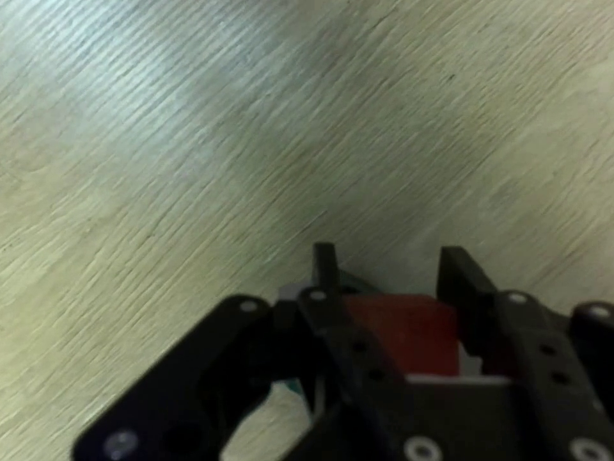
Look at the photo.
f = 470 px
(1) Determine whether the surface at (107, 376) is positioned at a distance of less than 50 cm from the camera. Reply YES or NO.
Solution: YES
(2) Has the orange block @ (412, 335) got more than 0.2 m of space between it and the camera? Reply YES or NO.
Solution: NO
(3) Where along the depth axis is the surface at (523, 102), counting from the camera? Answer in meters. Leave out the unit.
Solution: 0.243
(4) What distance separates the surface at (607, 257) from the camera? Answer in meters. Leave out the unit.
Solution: 0.258
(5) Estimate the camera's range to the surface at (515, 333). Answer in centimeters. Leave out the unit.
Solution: 10.4
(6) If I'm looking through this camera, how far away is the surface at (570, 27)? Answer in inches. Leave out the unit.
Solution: 9.5
